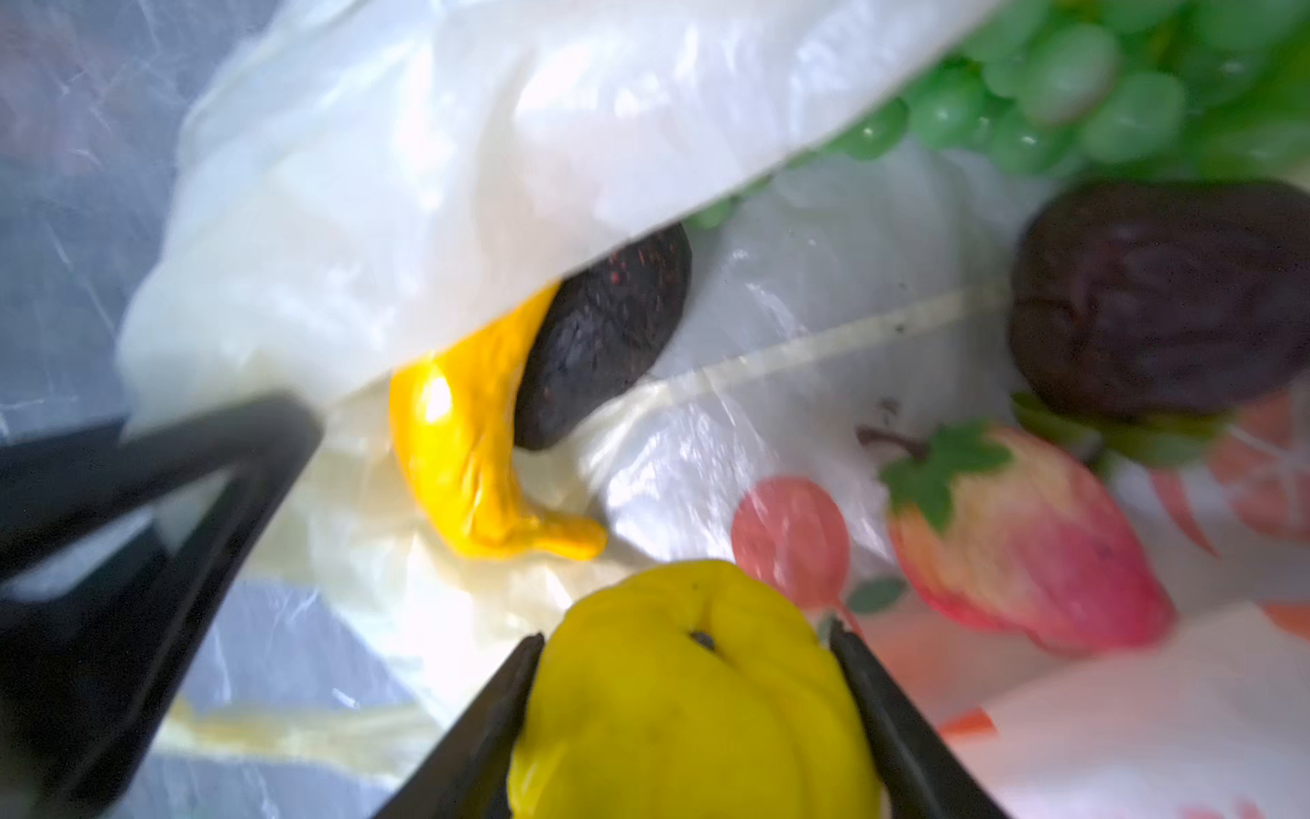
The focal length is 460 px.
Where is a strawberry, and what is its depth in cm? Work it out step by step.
Pixel: (1016, 544)
Edges: (988, 629), (1040, 440)
Size in pixels = √((1040 − 988)² + (629 − 440)²) = 196 px
Physical size ≈ 4.5 cm
Distance from the camera = focal length × physical size ÷ size in pixels = 460 × 4.5 ÷ 196 = 10.6 cm
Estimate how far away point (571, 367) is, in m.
0.13
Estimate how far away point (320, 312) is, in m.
0.08
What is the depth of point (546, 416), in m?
0.14
